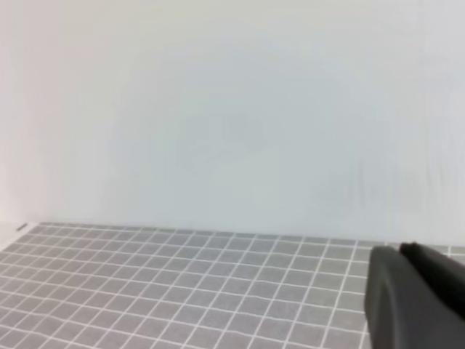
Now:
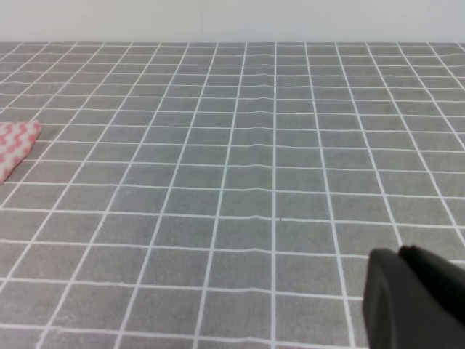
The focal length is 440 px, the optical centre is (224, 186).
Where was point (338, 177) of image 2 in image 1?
out of view
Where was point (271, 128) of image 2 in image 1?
out of view
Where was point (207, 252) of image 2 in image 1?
out of view
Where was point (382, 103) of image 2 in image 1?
out of view
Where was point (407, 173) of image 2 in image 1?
out of view
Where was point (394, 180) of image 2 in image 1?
out of view
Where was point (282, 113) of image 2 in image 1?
out of view
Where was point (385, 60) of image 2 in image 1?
out of view
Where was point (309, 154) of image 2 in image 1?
out of view
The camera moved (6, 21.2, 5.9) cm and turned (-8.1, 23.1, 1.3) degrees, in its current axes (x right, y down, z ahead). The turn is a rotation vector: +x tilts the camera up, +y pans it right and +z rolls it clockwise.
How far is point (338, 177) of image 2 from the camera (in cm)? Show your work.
In image 1: out of view, so can't triangulate
Depth by eye: about 39.0 cm
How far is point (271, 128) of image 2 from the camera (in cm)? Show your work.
In image 1: out of view, so can't triangulate
Depth by eye: about 46.4 cm
